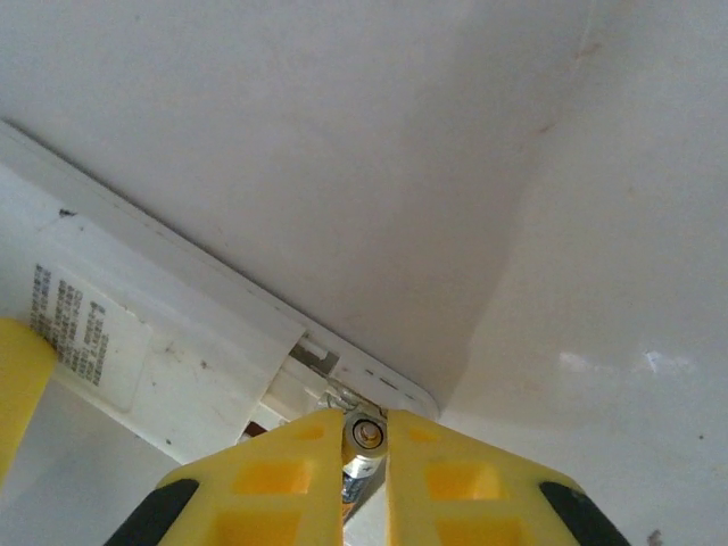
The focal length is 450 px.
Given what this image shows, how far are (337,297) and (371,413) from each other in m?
0.025

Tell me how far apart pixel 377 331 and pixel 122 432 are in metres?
0.099

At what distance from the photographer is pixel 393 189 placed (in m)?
0.082

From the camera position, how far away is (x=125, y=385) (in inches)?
4.07

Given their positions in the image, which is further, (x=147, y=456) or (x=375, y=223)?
(x=147, y=456)

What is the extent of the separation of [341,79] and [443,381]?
63mm

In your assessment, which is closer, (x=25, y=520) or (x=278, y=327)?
(x=278, y=327)

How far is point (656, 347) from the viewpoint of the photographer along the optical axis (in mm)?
78

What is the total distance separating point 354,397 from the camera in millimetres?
91

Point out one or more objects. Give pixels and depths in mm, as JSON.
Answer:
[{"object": "battery", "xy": [365, 435], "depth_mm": 88}, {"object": "remote control", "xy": [137, 330], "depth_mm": 94}]

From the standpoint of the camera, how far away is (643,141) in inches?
2.64

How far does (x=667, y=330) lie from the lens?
0.252 feet

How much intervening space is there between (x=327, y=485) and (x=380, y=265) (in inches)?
1.64

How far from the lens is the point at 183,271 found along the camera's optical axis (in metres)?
0.094

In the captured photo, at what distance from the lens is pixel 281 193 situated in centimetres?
8.9

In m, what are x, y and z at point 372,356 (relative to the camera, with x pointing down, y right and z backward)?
(0.018, 0.002, -0.098)

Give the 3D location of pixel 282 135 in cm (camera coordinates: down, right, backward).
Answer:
(-2.6, -1.5, -8.4)

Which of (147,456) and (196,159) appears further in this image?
(147,456)
